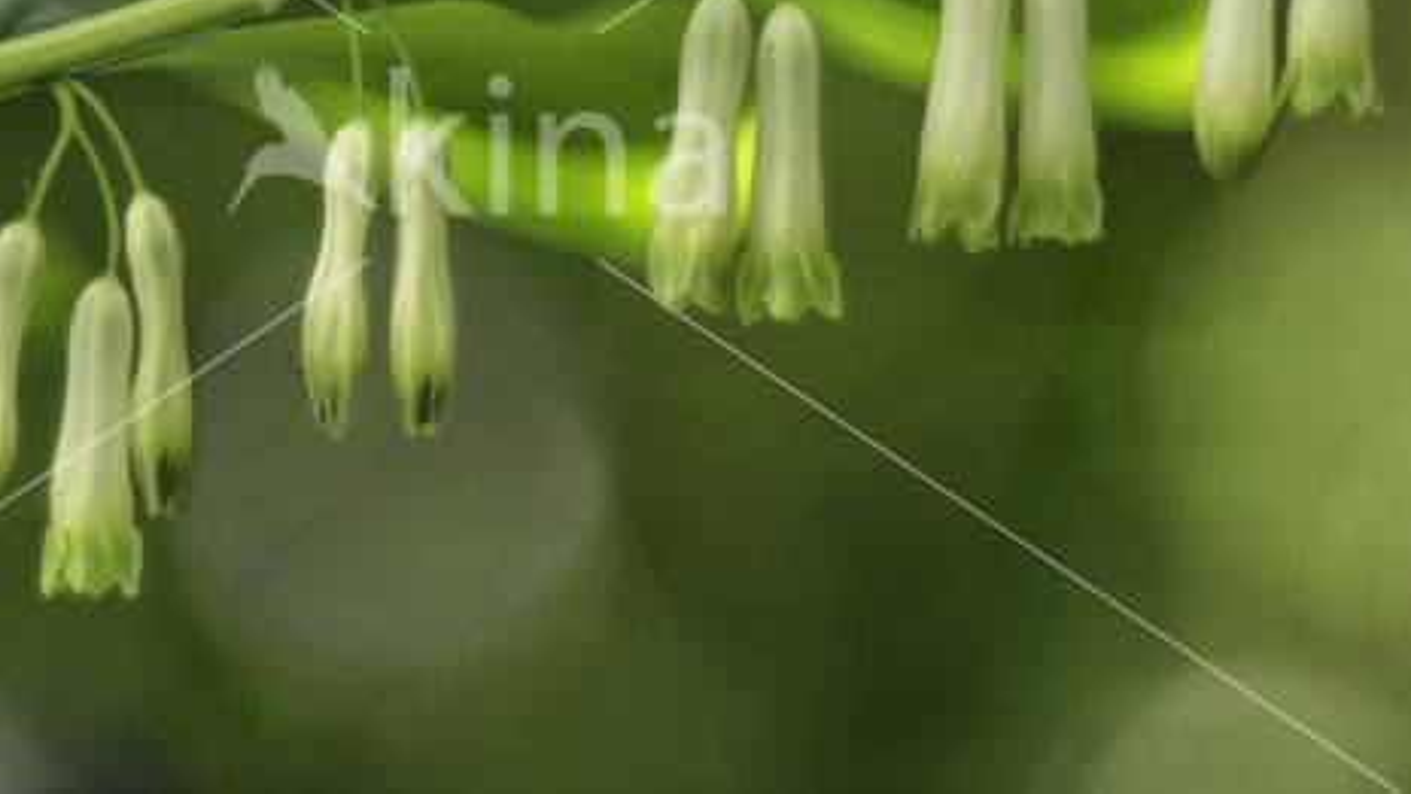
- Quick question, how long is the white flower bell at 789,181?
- 0.8 inches, roughly.
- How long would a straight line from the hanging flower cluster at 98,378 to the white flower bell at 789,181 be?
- They're about 1.8 inches apart.
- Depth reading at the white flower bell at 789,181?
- It's roughly 6.4 inches from the lens.
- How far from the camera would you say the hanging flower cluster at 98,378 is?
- Roughly 6.4 inches from the viewpoint.
